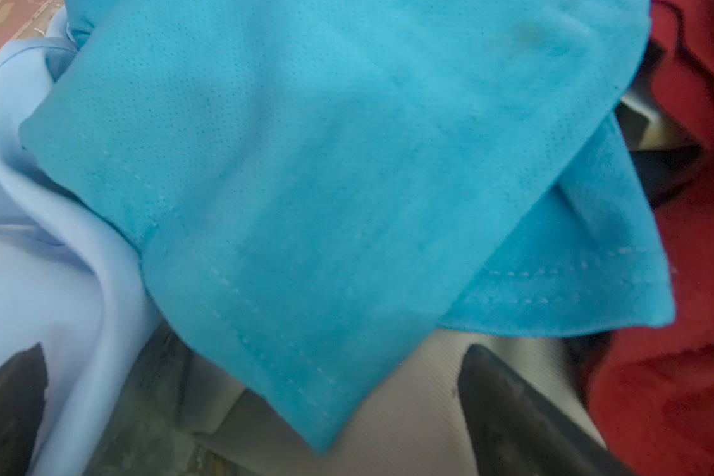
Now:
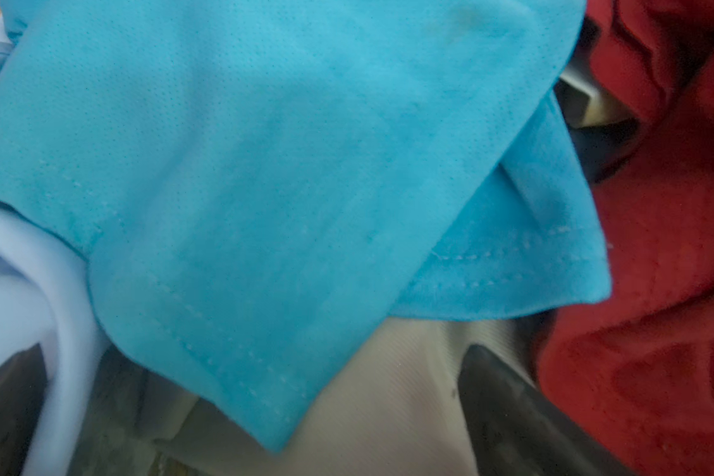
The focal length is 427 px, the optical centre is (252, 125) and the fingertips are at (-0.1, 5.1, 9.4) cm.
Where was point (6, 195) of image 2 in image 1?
[71, 183]
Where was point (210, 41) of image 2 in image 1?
[275, 47]
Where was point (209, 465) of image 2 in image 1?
[250, 461]
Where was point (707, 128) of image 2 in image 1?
out of view
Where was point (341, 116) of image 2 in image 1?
[400, 126]
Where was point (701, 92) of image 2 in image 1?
out of view
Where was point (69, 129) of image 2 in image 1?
[135, 124]
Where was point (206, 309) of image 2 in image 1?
[262, 305]
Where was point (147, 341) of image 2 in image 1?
[206, 331]
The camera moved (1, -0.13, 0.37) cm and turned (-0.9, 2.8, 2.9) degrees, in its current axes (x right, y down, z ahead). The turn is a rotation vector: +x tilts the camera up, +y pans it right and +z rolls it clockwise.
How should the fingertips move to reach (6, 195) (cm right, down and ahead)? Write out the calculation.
Match in image 1: (71, 183)
Lens distortion: small
With the camera's turn undone = (71, 183) rotated by (0.9, -2.8, -2.9) degrees = (49, 187)
Shift in x = 49 - 6 = 43 px
Pixels from centre = 49 - 252 = -203 px
Depth = (focal length * move right - pixels from centre * move ahead) / shift = (427 * 1 - (-203) * 0.37) / 43 = (427 - (-75.11)) / 43 = 502.11 / 43 = 11.7 cm
Right of the camera = (x - centre x) * depth / focal length = (6 - 252) * 11.7 / 427 = -6.7 cm
Down from the camera = (y - centre y) * depth / focal length = (195 - 125) * 11.7 / 427 = 1.9 cm
Offset = (right, down, depth) - fingertips = (-6.7, 1.9, 11.7) - (-0.1, 5.1, 9.4) = (-6.6, -3.2, 2.3) cm
Would the fingertips close on that exact spot? no
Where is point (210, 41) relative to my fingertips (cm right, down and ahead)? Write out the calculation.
Match in image 1: (275, 47)
Lens distortion: small
With the camera's turn undone = (275, 47) rotated by (0.9, -2.8, -2.9) degrees = (250, 40)
Shift in x = 250 - 210 = 40 px
Pixels from centre = 250 - 252 = -2 px
Depth = (focal length * move right - pixels from centre * move ahead) / shift = (427 * 1 - (-2) * 0.37) / 40 = (427 - (-0.74)) / 40 = 427.74 / 40 = 10.7 cm
Right of the camera = (x - centre x) * depth / focal length = (210 - 252) * 10.7 / 427 = -1.1 cm
Down from the camera = (y - centre y) * depth / focal length = (41 - 125) * 10.7 / 427 = -2.1 cm
Offset = (right, down, depth) - fingertips = (-1.1, -2.1, 10.7) - (-0.1, 5.1, 9.4) = (-1.0, -7.2, 1.3) cm
Would the fingertips close on that exact spot? no
